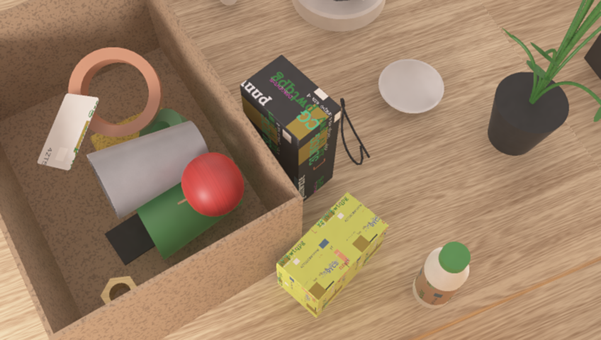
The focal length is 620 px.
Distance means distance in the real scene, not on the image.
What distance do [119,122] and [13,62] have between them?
14.6 cm

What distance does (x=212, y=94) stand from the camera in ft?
2.358

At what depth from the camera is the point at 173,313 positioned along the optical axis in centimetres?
66.0

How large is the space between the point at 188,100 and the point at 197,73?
0.118 metres

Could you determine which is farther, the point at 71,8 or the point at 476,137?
the point at 476,137

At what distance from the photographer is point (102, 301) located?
0.723m

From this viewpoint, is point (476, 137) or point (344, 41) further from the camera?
point (344, 41)

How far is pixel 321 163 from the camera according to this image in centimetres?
73.1

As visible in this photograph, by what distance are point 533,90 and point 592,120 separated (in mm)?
996

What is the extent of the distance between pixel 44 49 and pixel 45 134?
115 millimetres

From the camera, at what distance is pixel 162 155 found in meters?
0.644

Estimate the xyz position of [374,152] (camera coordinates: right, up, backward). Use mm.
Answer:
(98, 23, -820)

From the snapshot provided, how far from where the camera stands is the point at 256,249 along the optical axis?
646 mm

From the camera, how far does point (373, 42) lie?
903 millimetres

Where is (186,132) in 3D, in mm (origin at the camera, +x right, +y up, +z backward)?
(-122, 40, -662)

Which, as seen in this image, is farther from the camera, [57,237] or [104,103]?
[104,103]

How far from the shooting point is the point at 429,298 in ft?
2.286
